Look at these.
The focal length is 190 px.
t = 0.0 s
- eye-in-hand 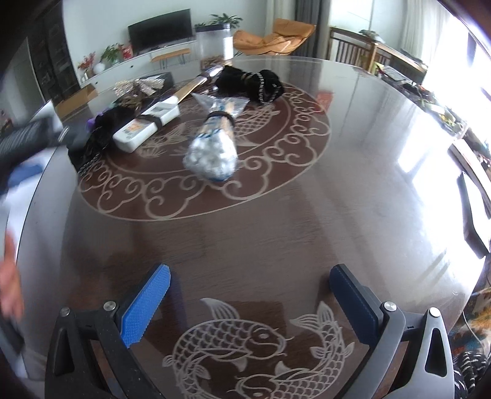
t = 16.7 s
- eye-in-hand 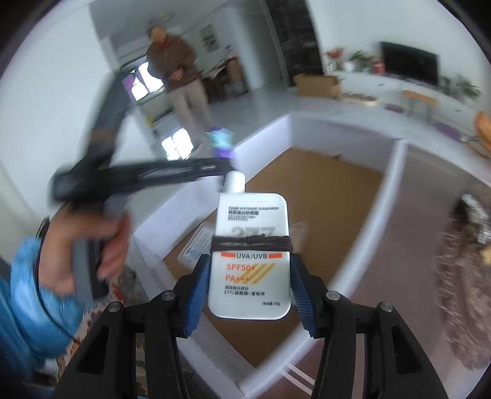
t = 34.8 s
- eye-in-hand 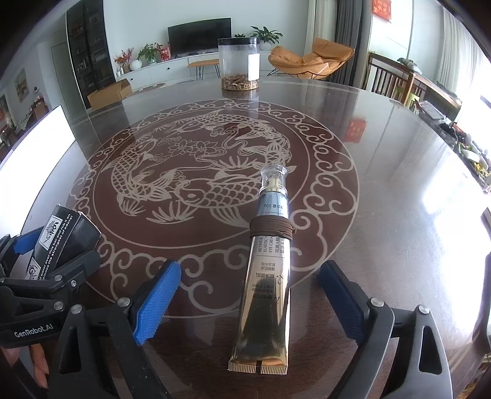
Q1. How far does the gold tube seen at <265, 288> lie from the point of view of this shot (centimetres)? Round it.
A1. 9

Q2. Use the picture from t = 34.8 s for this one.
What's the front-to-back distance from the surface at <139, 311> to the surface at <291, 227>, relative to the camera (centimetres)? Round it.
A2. 5

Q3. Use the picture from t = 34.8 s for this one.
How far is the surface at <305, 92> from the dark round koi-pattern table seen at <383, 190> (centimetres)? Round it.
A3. 29

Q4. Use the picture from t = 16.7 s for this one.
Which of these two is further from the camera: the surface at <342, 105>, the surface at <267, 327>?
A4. surface at <342, 105>

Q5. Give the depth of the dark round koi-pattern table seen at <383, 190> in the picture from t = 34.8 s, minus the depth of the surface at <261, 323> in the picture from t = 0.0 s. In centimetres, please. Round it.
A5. 7

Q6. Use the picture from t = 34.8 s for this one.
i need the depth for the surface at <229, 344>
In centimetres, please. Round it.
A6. 9

